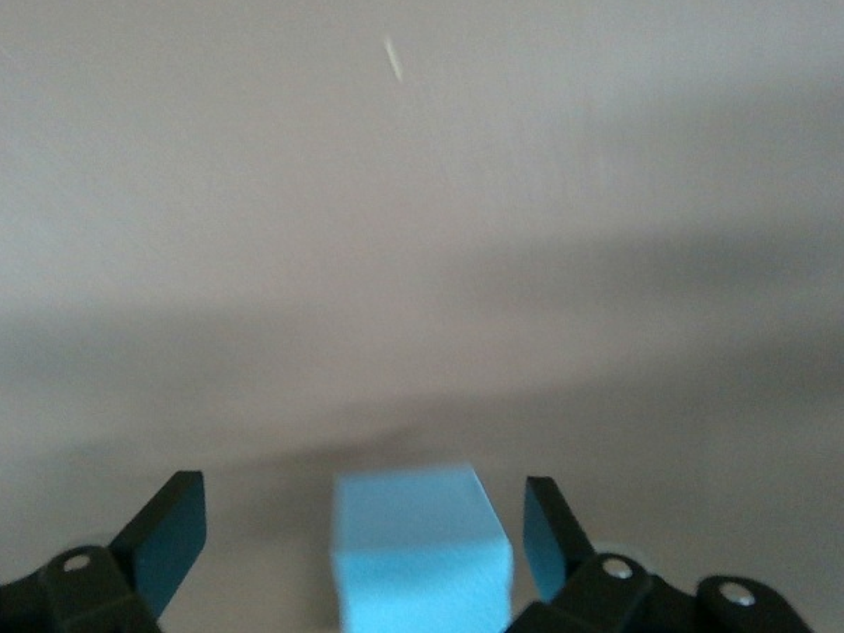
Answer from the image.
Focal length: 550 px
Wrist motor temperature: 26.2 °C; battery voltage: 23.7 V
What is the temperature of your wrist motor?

26.2 °C

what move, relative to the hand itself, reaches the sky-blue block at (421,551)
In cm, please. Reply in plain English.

Estimate: 1.7 centimetres to the right, 1.8 centimetres down and 0.8 centimetres forward.

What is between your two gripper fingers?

A light blue block is between my two gripper fingers.

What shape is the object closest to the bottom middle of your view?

It is shaped like a box, with flat faces and straight edges.

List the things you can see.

Blue block, two black gripper fingers, greyish surface

